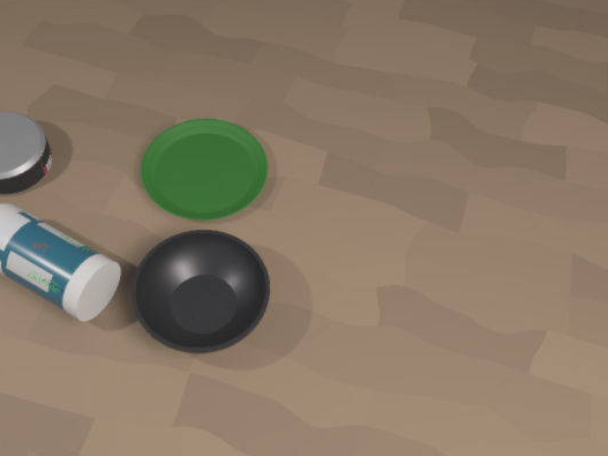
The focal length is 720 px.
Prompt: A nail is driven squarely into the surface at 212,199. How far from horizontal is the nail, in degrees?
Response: 90°.

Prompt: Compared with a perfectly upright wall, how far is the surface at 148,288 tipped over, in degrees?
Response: 40°.

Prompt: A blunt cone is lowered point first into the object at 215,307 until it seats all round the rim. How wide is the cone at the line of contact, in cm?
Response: 12 centimeters.

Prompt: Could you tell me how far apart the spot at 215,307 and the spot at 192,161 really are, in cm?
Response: 18 centimeters.

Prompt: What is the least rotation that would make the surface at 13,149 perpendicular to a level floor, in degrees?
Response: 90°.

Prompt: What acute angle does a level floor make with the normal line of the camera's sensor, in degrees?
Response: 57°.

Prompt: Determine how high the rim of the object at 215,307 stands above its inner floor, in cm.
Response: 3 centimeters.

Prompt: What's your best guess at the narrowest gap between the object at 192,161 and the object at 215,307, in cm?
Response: 3 centimeters.

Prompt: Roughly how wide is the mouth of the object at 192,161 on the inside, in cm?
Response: 13 centimeters.

